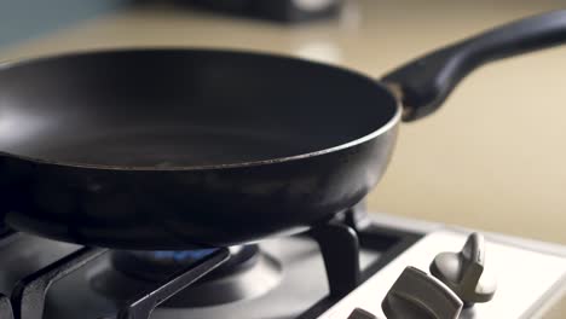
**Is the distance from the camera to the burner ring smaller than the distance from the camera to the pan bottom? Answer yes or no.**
yes

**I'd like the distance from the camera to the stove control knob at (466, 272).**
~36 inches

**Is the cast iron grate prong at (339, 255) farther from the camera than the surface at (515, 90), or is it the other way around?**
the surface at (515, 90)

